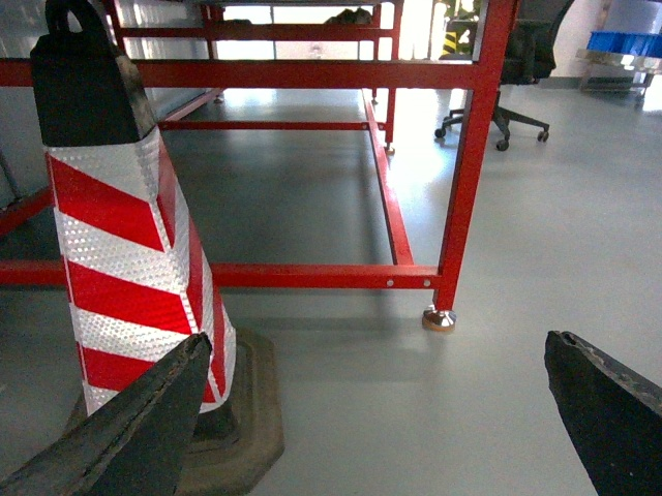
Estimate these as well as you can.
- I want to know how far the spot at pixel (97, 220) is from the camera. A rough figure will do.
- about 507mm
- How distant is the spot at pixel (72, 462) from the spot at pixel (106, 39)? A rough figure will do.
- about 523mm
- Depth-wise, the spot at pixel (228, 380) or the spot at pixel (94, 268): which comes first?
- the spot at pixel (94, 268)
